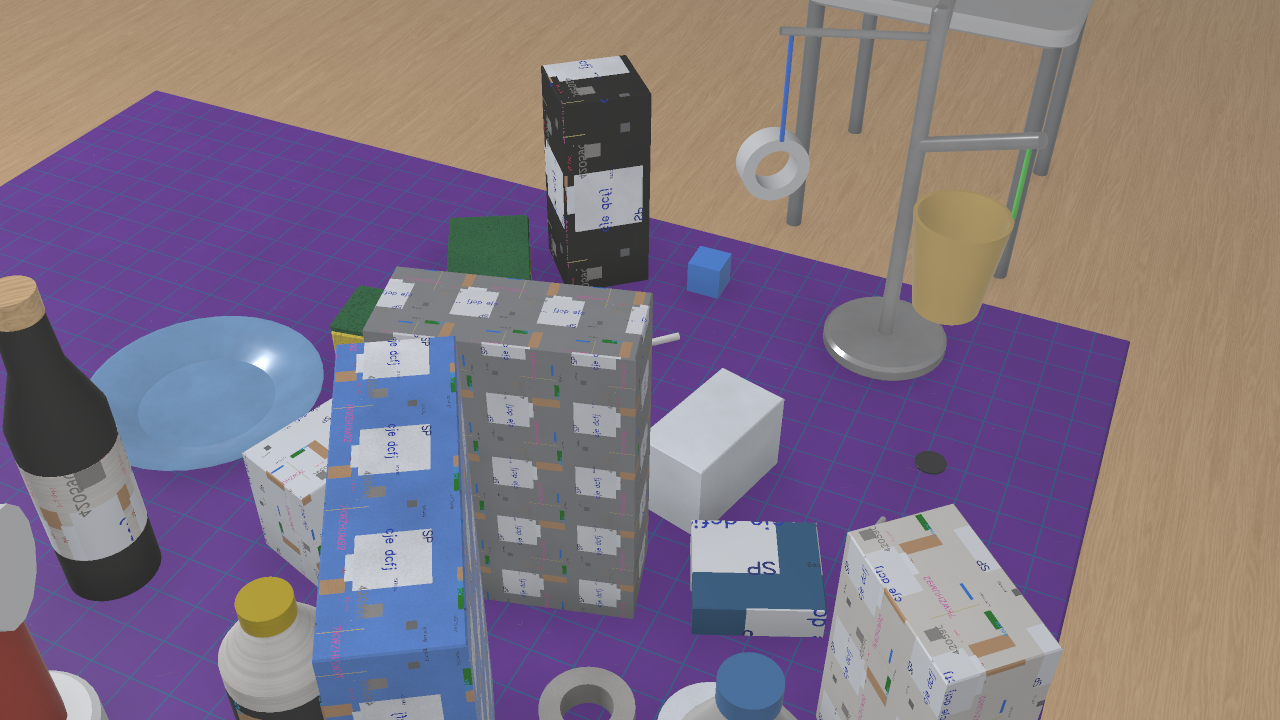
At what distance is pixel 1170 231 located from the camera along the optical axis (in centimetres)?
228.8

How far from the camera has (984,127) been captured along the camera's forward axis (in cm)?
258.1

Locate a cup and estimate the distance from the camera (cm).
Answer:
(953, 263), 86.2 cm

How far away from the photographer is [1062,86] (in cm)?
231.1

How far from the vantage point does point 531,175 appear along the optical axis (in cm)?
241.5

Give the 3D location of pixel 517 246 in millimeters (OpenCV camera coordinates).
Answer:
(-107, -99, 1078)

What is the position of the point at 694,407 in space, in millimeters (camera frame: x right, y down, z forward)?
(38, 33, 871)

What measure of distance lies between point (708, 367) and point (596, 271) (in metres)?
0.142

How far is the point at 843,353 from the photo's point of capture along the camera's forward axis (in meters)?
1.001

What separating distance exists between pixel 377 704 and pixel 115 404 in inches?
22.64

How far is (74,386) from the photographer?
730 millimetres

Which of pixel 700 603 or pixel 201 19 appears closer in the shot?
pixel 700 603

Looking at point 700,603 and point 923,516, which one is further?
point 700,603

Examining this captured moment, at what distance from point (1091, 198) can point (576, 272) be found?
161.2cm

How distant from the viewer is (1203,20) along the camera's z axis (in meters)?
2.999

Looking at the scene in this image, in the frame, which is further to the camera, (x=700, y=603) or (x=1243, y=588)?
(x=1243, y=588)

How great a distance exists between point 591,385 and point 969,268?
1.058 ft

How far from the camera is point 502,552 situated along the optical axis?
786 millimetres
